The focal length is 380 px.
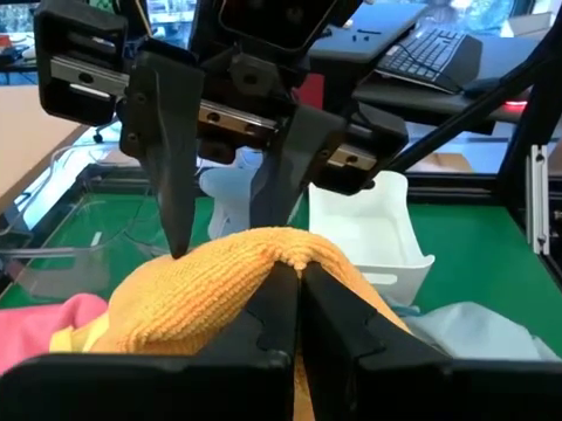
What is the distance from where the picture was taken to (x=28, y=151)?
0.750m

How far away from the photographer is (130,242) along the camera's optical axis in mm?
545

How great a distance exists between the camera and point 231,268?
10.0 centimetres

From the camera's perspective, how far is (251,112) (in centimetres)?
18.9

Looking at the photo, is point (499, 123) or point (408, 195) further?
point (499, 123)

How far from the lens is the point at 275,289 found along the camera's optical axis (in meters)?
0.084

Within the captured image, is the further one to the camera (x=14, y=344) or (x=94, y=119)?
(x=14, y=344)

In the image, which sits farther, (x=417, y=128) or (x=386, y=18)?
(x=386, y=18)

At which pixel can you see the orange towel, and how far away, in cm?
[259,253], 10.2 cm

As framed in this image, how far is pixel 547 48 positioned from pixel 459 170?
25.0 cm

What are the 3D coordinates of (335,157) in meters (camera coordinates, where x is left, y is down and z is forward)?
(-0.029, -0.029, 0.211)

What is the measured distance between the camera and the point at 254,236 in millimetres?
107

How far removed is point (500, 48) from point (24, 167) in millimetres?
1201

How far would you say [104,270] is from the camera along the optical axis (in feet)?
1.466

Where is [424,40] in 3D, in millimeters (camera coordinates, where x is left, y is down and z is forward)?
(-376, -450, 1033)

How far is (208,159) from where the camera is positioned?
0.208 m

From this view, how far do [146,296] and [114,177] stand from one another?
644 mm

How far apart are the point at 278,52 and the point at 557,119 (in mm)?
520
